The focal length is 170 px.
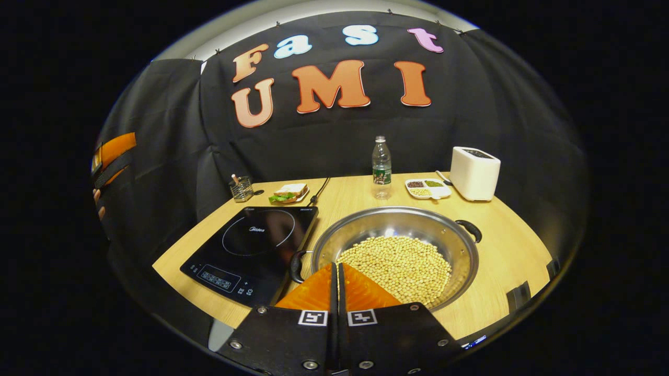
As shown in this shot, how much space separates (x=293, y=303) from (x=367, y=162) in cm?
77.4

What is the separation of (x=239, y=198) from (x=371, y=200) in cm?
52.0

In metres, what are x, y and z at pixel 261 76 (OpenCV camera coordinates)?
(-0.400, -0.705, 0.622)

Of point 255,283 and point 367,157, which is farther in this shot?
point 367,157

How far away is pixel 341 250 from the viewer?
301 millimetres

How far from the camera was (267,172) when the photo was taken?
2.887ft

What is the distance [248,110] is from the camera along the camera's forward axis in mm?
721

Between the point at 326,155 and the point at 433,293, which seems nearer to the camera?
the point at 433,293

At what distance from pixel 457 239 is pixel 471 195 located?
0.294 m

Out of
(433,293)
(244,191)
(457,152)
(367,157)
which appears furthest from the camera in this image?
(367,157)

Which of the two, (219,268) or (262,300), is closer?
(262,300)

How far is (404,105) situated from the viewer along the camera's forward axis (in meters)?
0.642

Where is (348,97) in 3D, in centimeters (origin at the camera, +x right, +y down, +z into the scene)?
(5.9, -49.6, 65.7)

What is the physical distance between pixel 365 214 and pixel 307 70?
79.9 centimetres

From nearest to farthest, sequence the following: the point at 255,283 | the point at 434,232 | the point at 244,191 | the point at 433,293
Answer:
the point at 433,293, the point at 255,283, the point at 434,232, the point at 244,191

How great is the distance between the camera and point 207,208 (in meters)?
0.776

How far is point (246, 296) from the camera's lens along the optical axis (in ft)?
0.588

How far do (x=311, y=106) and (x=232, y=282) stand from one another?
80.6 centimetres

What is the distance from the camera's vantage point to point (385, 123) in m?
0.699

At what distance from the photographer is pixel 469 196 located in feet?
1.315

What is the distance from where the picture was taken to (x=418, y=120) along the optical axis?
66.4 centimetres

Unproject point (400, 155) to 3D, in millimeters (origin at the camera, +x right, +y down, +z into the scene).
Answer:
(313, -202, 761)

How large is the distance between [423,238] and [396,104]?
0.682 meters
